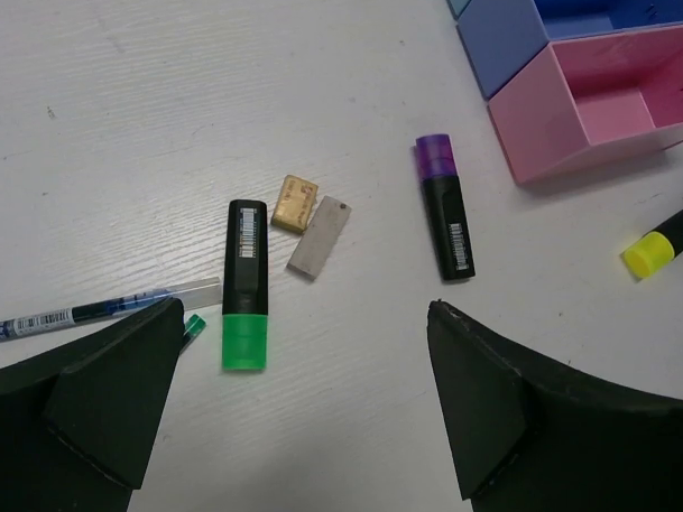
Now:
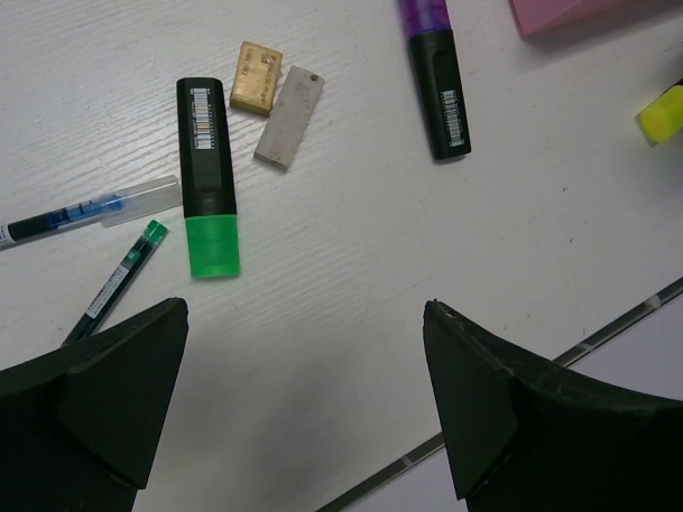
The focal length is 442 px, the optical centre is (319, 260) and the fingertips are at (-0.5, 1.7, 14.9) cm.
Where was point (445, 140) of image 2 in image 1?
[452, 264]
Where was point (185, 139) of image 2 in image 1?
[231, 248]
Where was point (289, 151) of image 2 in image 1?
[318, 264]
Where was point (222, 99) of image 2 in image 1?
[265, 217]
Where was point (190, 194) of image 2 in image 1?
[229, 294]
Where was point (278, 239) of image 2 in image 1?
[301, 340]
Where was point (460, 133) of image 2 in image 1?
[465, 259]
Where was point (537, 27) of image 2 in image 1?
[529, 178]
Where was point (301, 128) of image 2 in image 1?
[328, 246]
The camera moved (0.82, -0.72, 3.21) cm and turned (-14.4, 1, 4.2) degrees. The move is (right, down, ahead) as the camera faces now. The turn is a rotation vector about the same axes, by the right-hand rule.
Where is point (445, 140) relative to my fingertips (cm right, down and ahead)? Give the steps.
Same point in image 1: (452, 264)
Lens distortion: small
Corrected for the turn = (452, 264) rotated by (14.4, -1, -4.2) degrees = (444, 141)
Disparity in x = 444 − 445 = -1 px, too small to triangulate
Depth by eye ≈ 26.0 cm
Right of the camera = (x − centre x) × depth / focal length = (445 − 319) × 26.0 / 442 = 7.4 cm
Down from the camera = (y − centre y) × depth / focal length = (140 − 260) × 26.0 / 442 = -7.1 cm
From the fingertips = (right, down, depth) − fingertips = (7.4, -7.1, 26.0) − (-0.5, 1.7, 14.9) = (7.9, -8.8, 11.1) cm
Between the fingers? no
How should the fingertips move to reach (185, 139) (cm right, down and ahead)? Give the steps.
Same point in image 1: (231, 248)
Lens distortion: small
Corrected for the turn = (231, 248) rotated by (14.4, -1, -4.2) degrees = (215, 141)
Disparity in x = 215 − 185 = 30 px
Pixels from centre = 215 − 319 = -104 px
Depth = (focal length × move right − pixels from centre × move ahead) / disparity = (442 × 0.82 − (-104) × 3.21) / 30 = (362.44 − (-333.84)) / 30 = 696.28 / 30 = 23.2 cm
Right of the camera = (x − centre x) × depth / focal length = (185 − 319) × 23.2 / 442 = -7.0 cm
Down from the camera = (y − centre y) × depth / focal length = (139 − 260) × 23.2 / 442 = -6.4 cm
From the fingertips = (right, down, depth) − fingertips = (-7.0, -6.4, 23.2) − (-0.5, 1.7, 14.9) = (-6.5, -8.1, 8.3) cm
Between the fingers? no
